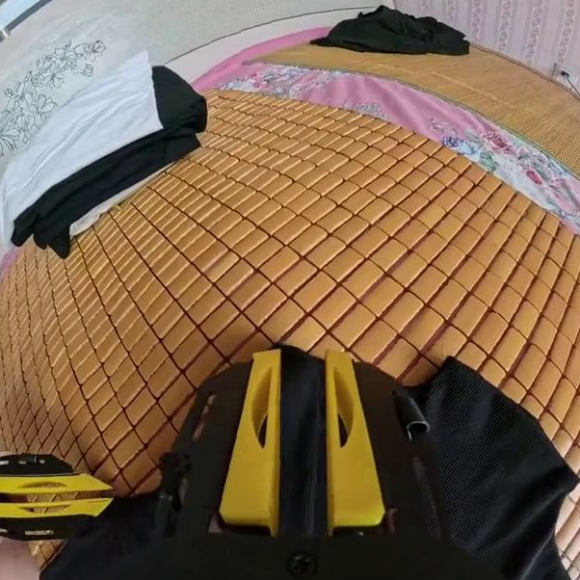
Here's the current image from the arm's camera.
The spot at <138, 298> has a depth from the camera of 0.326 m.
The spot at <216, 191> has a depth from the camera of 0.395 m.
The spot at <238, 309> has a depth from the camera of 0.282 m.
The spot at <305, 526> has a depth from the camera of 0.162 m.
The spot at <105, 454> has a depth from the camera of 0.228 m.
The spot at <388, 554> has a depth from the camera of 0.033 m.
